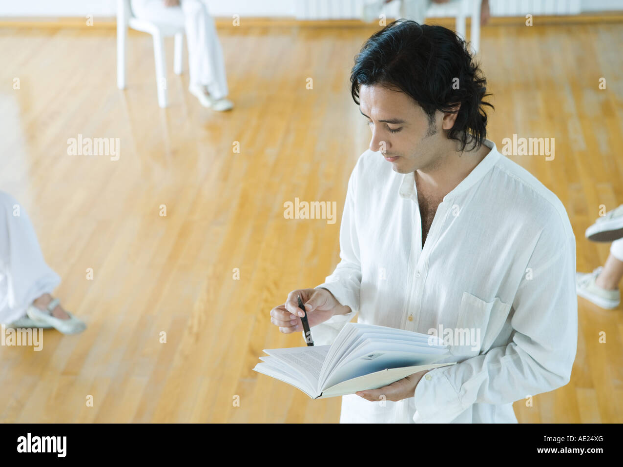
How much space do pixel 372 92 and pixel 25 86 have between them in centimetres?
439

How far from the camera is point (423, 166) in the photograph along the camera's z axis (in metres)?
1.35

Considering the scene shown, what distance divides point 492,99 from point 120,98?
2552 millimetres

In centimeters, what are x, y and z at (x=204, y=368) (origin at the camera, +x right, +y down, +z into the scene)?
(-43, 54, 267)

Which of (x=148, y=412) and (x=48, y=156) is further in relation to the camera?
(x=48, y=156)

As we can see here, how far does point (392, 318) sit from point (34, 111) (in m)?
3.92

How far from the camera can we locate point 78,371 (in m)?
2.69

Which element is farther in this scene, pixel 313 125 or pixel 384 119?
pixel 313 125

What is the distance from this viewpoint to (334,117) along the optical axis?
4.39m

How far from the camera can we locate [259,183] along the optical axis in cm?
377

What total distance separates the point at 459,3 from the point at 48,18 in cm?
362

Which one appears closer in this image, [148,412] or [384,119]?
[384,119]

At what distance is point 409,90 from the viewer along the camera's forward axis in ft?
4.04

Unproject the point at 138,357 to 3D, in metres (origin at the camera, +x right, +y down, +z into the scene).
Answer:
(-0.71, 0.51, 2.74)

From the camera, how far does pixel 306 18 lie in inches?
224

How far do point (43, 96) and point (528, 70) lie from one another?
349cm

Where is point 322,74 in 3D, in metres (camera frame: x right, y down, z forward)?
(0.08, -1.17, 4.92)

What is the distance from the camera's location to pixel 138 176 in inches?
153

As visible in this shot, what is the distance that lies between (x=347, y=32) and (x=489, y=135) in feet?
6.64

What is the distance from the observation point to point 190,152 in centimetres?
407

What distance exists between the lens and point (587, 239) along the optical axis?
3192mm
